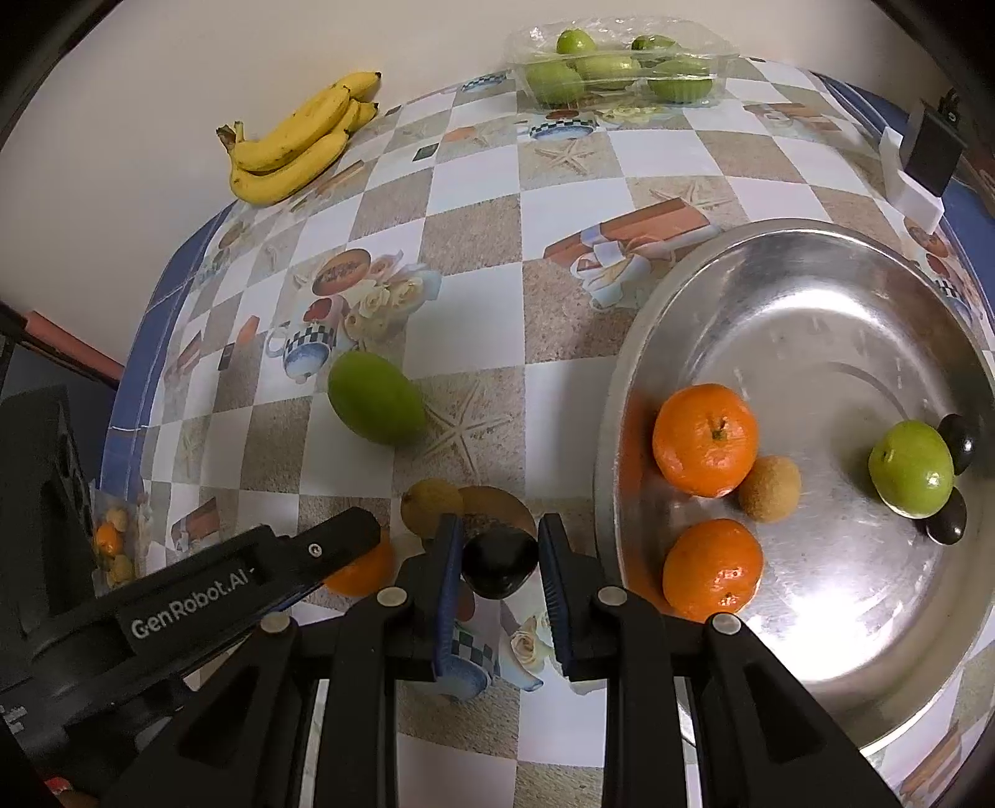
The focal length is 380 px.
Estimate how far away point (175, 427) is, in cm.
28.0
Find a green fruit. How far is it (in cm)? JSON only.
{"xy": [371, 394], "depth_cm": 16.1}
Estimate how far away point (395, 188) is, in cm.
25.2
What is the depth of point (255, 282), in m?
0.29
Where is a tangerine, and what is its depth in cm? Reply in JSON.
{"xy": [706, 439], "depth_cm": 10.9}
